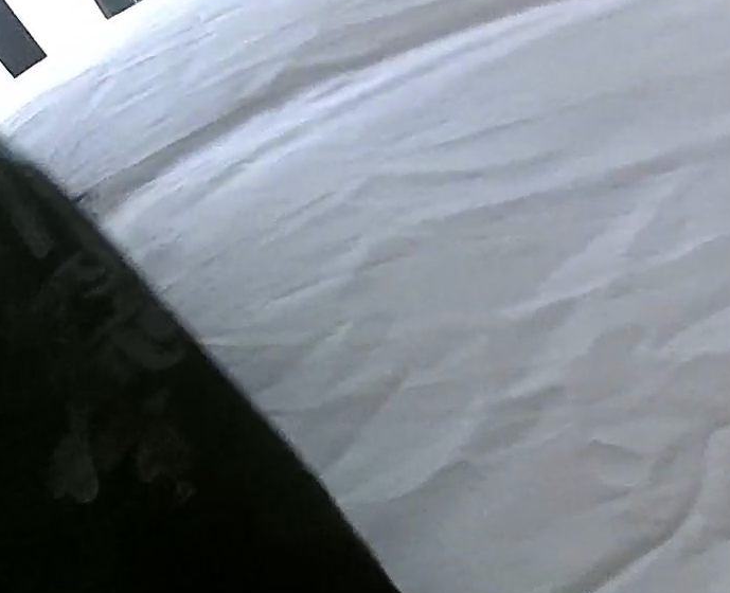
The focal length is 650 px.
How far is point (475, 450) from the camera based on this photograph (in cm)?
17.7

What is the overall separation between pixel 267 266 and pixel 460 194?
7.1cm

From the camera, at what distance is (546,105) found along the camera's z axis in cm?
24.8

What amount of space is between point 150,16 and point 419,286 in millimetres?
255

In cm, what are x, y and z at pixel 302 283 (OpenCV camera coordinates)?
(-2.1, -0.5, 21.9)

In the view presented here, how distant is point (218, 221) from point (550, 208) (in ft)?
0.393

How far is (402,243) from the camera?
0.219 m

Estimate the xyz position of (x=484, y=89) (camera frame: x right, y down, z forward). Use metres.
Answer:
(0.047, -0.088, 0.258)

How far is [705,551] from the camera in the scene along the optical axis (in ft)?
0.473

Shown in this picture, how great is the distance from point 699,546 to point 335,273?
0.462 ft

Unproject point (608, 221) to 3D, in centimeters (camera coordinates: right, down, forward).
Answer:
(8.1, -2.9, 21.1)

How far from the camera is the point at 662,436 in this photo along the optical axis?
0.547 ft

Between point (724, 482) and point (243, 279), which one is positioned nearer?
point (724, 482)

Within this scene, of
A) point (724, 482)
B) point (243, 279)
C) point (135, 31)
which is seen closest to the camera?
point (724, 482)

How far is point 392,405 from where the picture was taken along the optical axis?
191 mm

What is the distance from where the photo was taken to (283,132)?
0.867 ft

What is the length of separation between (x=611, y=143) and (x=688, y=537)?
0.489 ft

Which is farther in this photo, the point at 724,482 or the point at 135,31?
the point at 135,31

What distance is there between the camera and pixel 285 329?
212 mm

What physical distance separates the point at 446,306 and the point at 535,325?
0.093ft

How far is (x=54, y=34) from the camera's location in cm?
128.4

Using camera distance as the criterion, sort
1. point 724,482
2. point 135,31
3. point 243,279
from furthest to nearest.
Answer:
point 135,31, point 243,279, point 724,482
